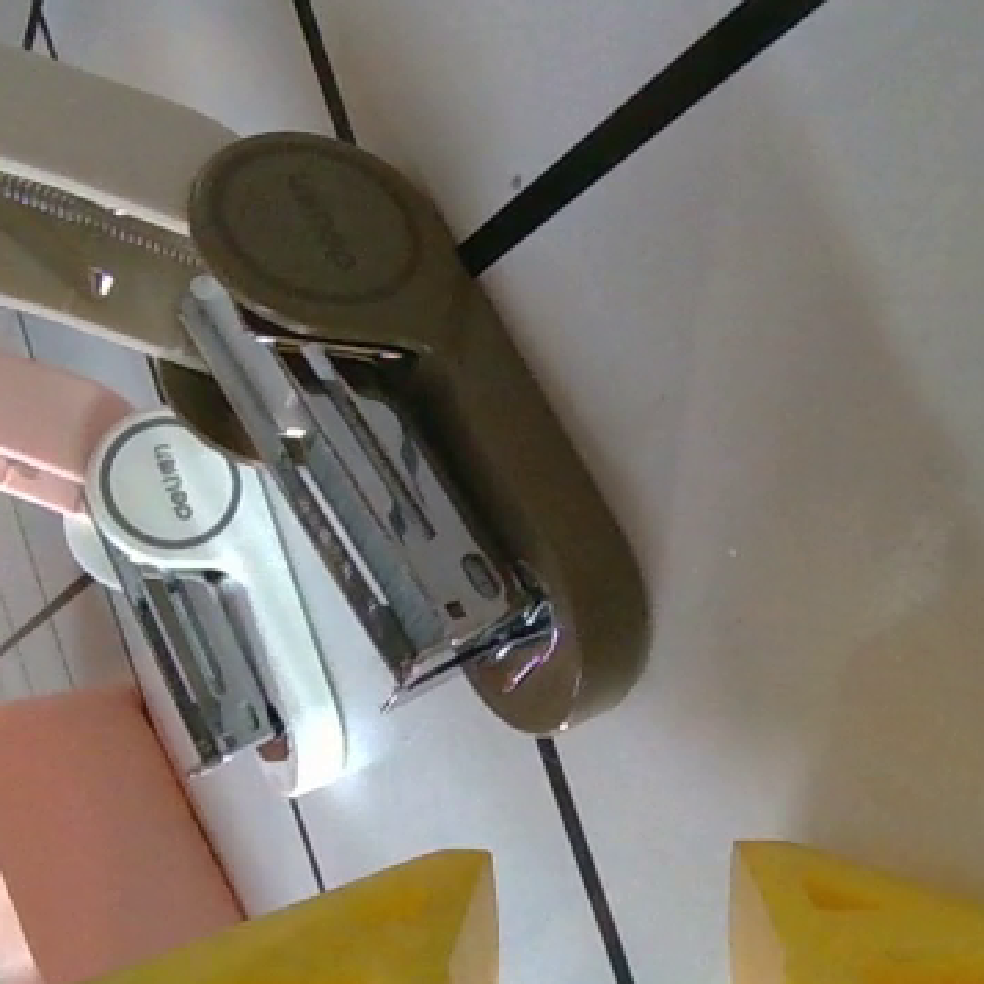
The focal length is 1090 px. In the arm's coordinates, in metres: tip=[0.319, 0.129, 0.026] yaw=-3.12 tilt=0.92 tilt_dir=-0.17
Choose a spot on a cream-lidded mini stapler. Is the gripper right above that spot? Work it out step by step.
Cream-lidded mini stapler: pixel (296, 296)
Going straight down, the gripper lands at: (741, 834)
Error right in the picture ~ -0.037 m
Error up in the picture ~ 0.049 m
Picture right, in the arm's axes = (cos(yaw), sin(yaw)) = (cos(-3.12), sin(-3.12)) = (-1.000, -0.022)
Picture up, in the arm's axes = (-sin(yaw), cos(yaw)) = (0.022, -1.000)
Move = error right * picture right + error up * picture up = -0.037 * (-1.000, -0.022) + 0.049 * (0.022, -1.000) = (0.038, -0.048) m
Target = tip + move = (0.319, 0.129) + (0.038, -0.048) = (0.357, 0.081) m
Length of the move = sqrt(0.038**2 + (-0.048)**2) = 0.061 m
Lined up (within 0.02 m)? 0.061 >= 0.02, so no
